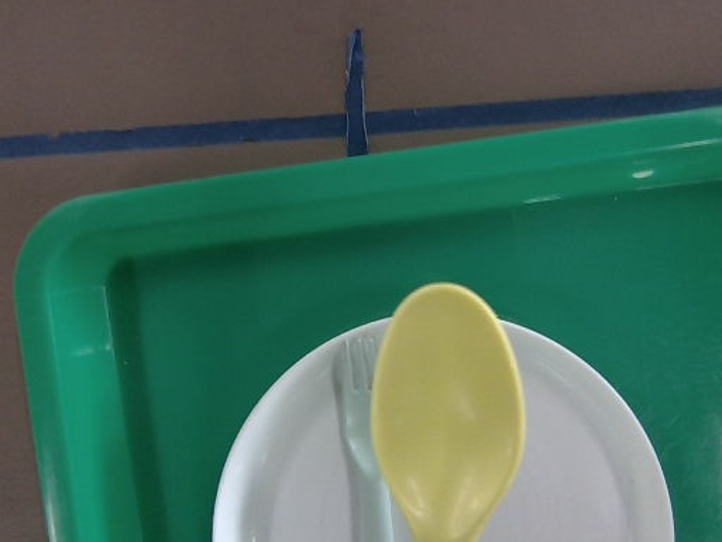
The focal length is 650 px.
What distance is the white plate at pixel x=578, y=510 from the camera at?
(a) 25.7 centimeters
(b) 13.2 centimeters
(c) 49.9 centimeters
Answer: (a)
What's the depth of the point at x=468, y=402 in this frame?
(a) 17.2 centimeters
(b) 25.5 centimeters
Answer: (a)
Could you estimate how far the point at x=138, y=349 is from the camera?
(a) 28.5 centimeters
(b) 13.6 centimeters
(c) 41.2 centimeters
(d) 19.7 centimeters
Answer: (a)
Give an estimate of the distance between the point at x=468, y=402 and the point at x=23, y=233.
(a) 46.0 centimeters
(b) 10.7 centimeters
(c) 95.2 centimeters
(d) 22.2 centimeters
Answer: (d)
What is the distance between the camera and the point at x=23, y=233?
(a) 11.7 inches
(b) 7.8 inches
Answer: (a)
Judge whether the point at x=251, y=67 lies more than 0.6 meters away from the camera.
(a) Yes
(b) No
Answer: (b)
